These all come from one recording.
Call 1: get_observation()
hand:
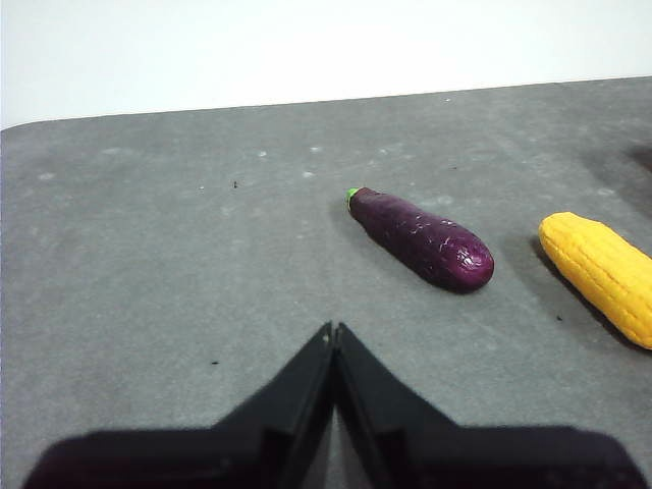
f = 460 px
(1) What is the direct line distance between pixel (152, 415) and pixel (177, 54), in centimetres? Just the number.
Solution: 55.2
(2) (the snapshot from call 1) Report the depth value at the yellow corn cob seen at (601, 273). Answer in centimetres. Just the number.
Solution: 28.7
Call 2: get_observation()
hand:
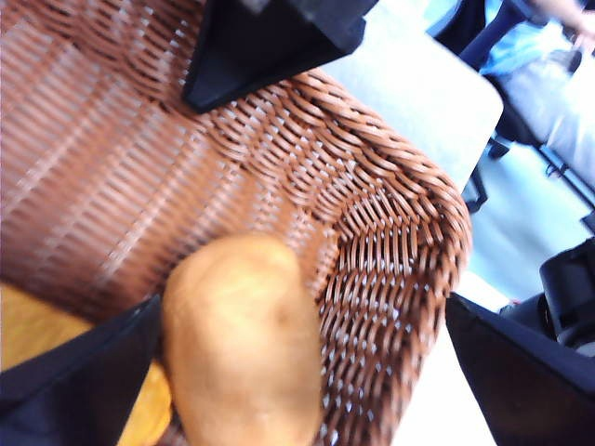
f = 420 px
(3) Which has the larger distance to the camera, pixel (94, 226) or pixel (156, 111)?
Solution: pixel (156, 111)
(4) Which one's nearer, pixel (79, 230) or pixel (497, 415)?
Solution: pixel (497, 415)
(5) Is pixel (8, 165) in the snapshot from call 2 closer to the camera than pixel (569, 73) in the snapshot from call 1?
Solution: yes
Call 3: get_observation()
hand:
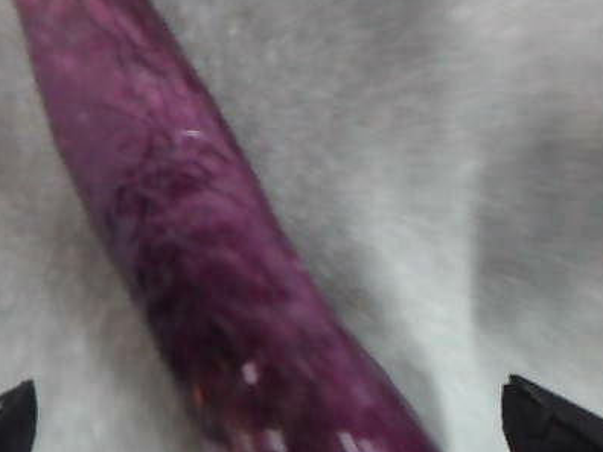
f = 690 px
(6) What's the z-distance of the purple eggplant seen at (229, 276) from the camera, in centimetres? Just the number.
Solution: 12.3
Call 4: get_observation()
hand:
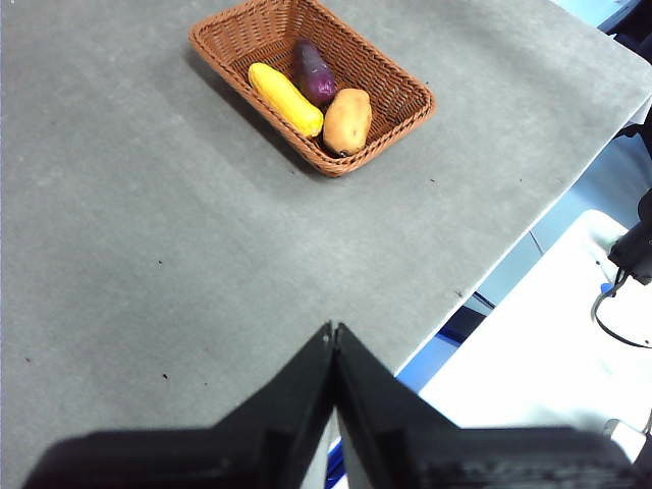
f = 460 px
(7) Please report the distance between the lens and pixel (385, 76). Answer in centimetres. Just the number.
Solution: 60.8
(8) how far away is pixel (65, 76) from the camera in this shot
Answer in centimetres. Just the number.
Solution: 59.9
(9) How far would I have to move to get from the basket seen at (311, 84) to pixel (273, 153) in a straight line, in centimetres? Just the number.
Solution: 10.4
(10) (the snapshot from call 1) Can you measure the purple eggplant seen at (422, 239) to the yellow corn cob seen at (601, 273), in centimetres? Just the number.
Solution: 11.1
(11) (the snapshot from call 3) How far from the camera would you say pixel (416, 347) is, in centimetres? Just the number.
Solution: 15.8
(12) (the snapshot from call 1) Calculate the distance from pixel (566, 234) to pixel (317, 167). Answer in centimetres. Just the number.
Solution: 27.0
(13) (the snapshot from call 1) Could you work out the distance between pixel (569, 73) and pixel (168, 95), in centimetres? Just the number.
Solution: 62.4
